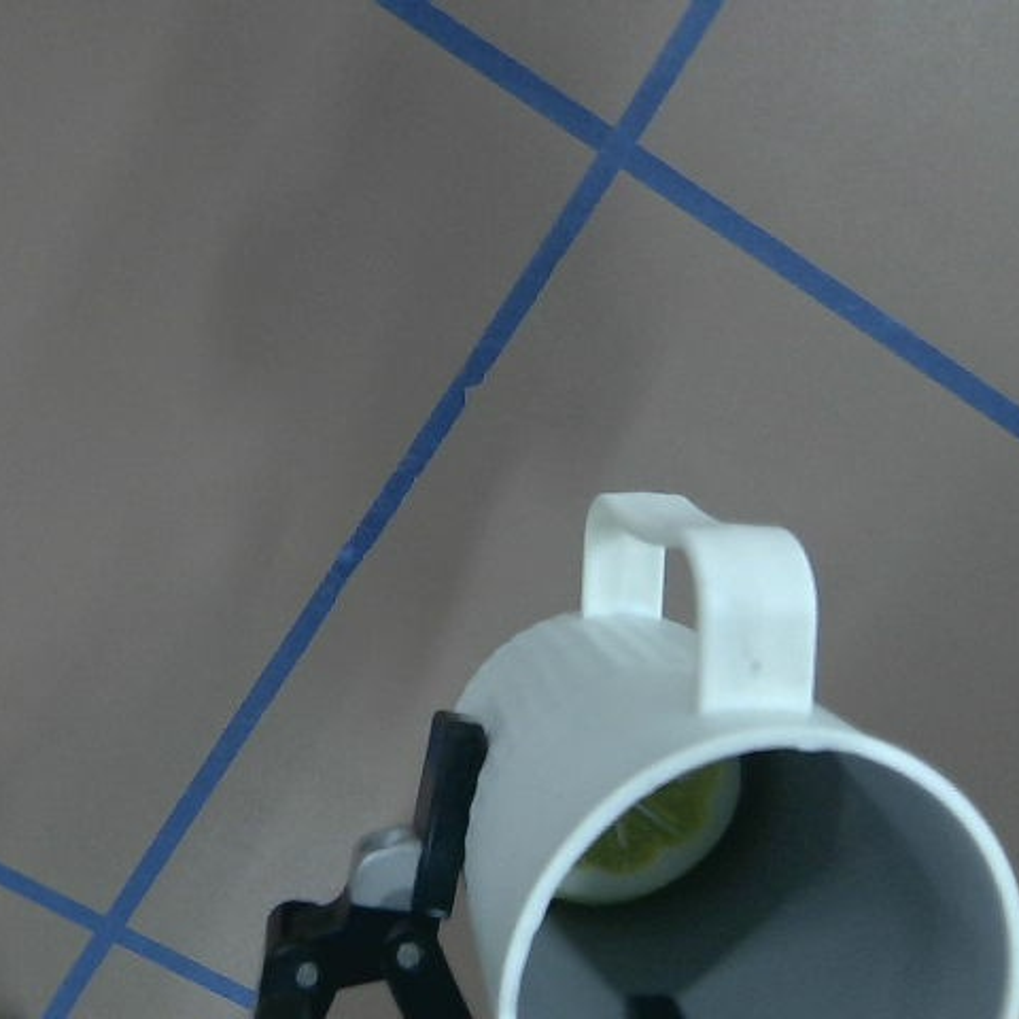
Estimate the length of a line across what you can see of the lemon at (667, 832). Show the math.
Real size ≈ 5.1 cm
Opposite edges: (571, 902), (740, 781)
Size in pixels = √((740 − 571)² + (902 − 781)²) = 208 px
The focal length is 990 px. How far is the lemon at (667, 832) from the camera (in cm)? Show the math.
Distance = focal length × real size ÷ size in pixels = 990 × 5.1 ÷ 208 = 24.3 cm
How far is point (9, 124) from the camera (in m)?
0.356
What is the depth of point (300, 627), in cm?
40.7
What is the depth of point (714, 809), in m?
0.236
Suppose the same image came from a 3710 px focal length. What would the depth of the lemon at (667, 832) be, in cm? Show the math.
Distance = focal length × real size ÷ size in pixels = 3710 × 5.1 ÷ 208 = 91.0 cm
